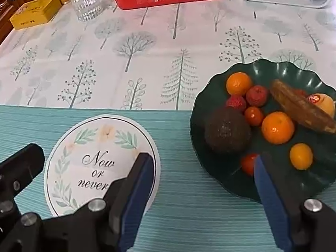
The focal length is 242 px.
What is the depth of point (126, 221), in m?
0.070
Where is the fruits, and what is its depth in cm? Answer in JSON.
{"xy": [277, 127], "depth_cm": 30.9}
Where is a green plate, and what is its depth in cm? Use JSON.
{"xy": [326, 179], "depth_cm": 27.5}
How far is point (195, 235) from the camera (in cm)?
26.8
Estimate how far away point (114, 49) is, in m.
0.497
